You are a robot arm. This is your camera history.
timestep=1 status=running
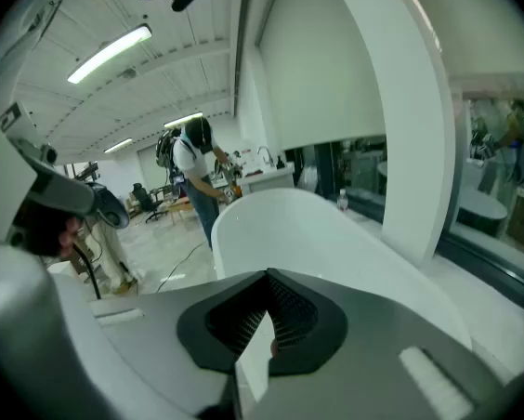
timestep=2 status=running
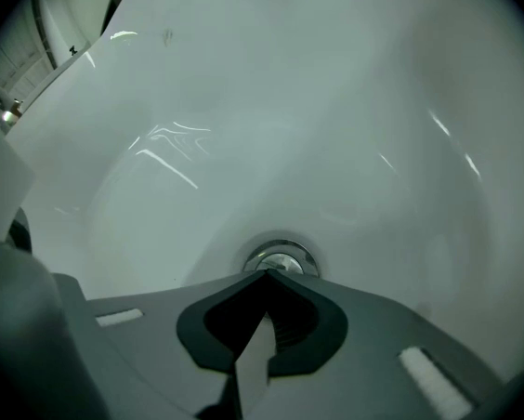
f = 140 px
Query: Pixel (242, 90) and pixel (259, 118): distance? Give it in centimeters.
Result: 6.7 cm
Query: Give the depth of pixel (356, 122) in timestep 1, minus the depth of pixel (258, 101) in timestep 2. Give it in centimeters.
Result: 36.9 cm
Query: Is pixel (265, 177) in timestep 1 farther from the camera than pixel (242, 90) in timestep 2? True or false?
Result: true
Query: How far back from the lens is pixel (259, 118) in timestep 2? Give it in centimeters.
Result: 17.1 cm
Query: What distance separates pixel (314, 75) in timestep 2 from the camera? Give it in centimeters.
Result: 12.5 cm
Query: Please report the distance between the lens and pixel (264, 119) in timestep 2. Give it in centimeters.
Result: 16.8 cm
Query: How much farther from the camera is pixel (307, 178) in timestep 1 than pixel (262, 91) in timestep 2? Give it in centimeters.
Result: 124.2 cm
